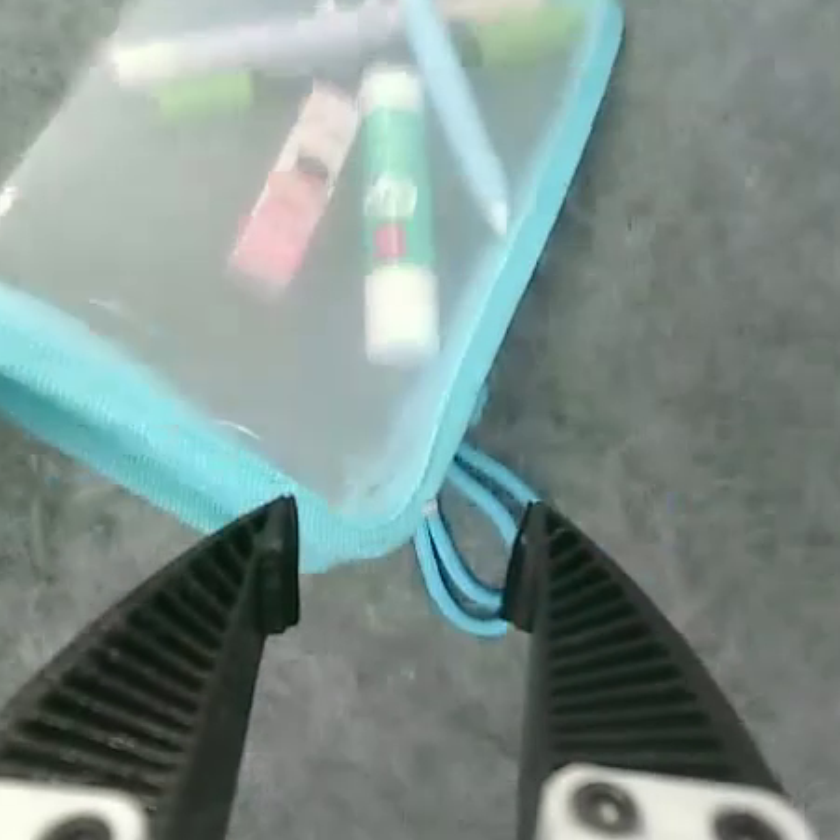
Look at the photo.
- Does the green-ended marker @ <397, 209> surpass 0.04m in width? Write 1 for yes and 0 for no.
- 0
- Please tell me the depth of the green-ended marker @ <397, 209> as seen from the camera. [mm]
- 266mm
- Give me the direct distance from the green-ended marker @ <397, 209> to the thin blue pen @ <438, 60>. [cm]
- 5.2cm
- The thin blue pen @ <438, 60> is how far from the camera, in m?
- 0.273m
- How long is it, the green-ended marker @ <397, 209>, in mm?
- 97mm
